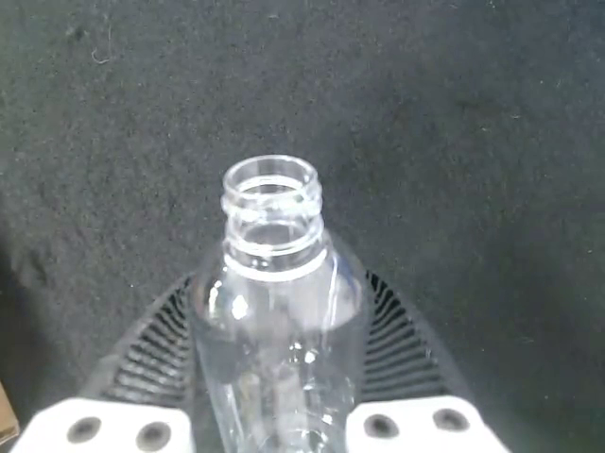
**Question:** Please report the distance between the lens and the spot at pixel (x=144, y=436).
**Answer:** ~7.6 centimetres

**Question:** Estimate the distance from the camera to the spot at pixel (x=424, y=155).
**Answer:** ~19.7 centimetres

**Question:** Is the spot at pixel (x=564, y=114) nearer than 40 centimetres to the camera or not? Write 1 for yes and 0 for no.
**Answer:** 1

